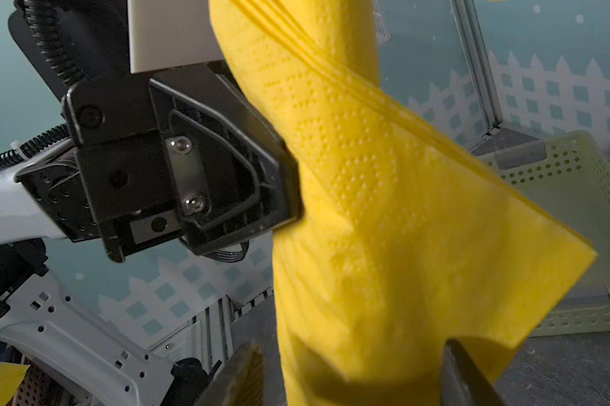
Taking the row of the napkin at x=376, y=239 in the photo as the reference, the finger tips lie below it.
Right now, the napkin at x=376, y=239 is 0.04 m from the gripper tips.
